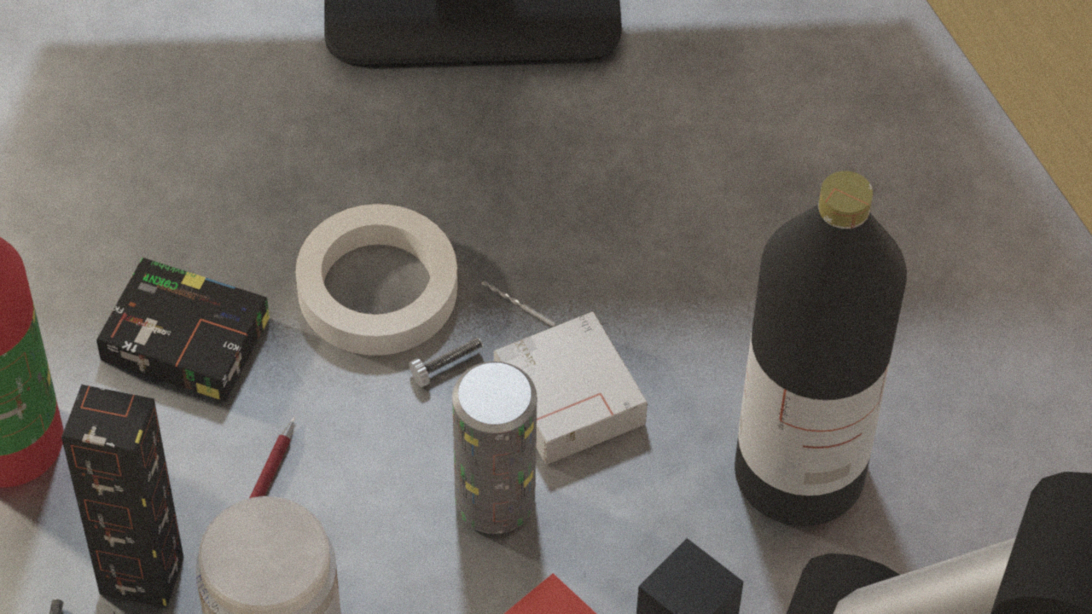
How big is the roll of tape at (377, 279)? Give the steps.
Physical size ≈ 11.0 cm
Edges: (297, 279), (456, 279)
Apparent size = 456 − 297 = 159 px
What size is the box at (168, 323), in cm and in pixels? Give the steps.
Physical size ≈ 9.8 cm
Edges: (115, 306), (251, 351)
Apparent size = √((251 − 115)² + (351 − 306)²) = 143 px
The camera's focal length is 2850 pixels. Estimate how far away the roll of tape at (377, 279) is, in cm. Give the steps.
Distance = focal length × physical size ÷ apparent size = 2850 × 11.0 ÷ 159 = 197.2 cm
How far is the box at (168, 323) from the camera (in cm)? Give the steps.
Distance = focal length × physical size ÷ apparent size = 2850 × 9.8 ÷ 143 = 195.3 cm
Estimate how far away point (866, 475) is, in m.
1.892
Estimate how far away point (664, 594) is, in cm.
179.5
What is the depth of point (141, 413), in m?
1.692
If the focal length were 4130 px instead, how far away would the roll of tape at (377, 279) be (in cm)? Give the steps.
Distance = focal length × physical size ÷ apparent size = 4130 × 11.0 ÷ 159 = 285.7 cm
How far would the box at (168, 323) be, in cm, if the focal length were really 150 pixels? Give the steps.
Distance = focal length × physical size ÷ apparent size = 150 × 9.8 ÷ 143 = 10.3 cm
